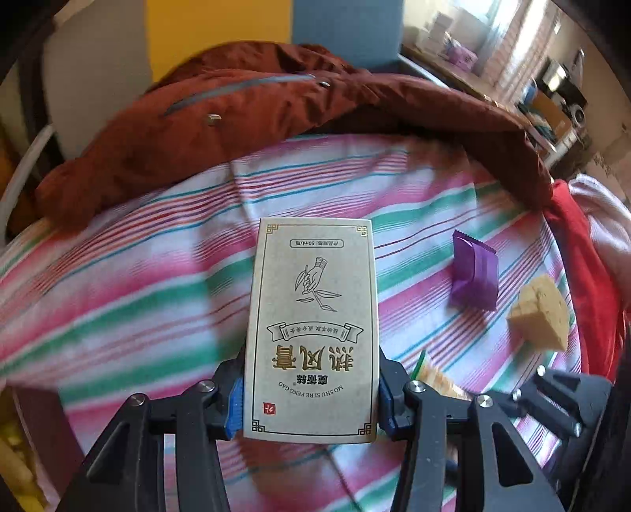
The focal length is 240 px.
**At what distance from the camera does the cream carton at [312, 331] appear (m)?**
~0.09 m.

